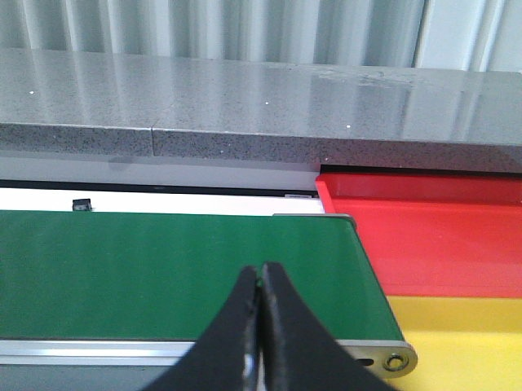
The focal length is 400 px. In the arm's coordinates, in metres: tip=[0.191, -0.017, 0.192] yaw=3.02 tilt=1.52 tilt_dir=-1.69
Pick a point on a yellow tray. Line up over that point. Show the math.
Yellow tray: at (466, 340)
Spot straight below the gripper: below the picture
Offset right in the picture: about 0.168 m
Offset up in the picture: about 0.165 m
Picture right, in the arm's axes = (cos(yaw), sin(yaw)) = (cos(3.02), sin(3.02)) = (-0.993, 0.121)
Picture up, in the arm's axes = (-sin(yaw), cos(yaw)) = (-0.121, -0.993)
Move = offset right * picture right + offset up * picture up = 0.168 * (-0.993, 0.121) + 0.165 * (-0.121, -0.993) = (-0.187, -0.144) m
Goal = tip + move = (0.191, -0.017) + (-0.187, -0.144) = (0.004, -0.161) m
Distance to move = sqrt((-0.187)^2 + (-0.144)^2) = 0.236 m
Lined up to begin with (within 0.02 m)? 0.236 >= 0.02, so no
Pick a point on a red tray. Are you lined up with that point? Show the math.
Red tray: at (439, 235)
Spot straight below the gripper: below the picture
Offset right in the picture: about 0.212 m
Offset up in the picture: about 0.328 m
Picture right, in the arm's axes = (cos(yaw), sin(yaw)) = (cos(3.02), sin(3.02)) = (-0.993, 0.121)
Picture up, in the arm's axes = (-sin(yaw), cos(yaw)) = (-0.121, -0.993)
Move = offset right * picture right + offset up * picture up = 0.212 * (-0.993, 0.121) + 0.328 * (-0.121, -0.993) = (-0.250, -0.300) m
Goal = tip + move = (0.191, -0.017) + (-0.250, -0.300) = (-0.059, -0.317) m
Distance to move = sqrt((-0.250)^2 + (-0.300)^2) = 0.391 m
Lined up (within 0.02 m)? 0.391 >= 0.02, so no
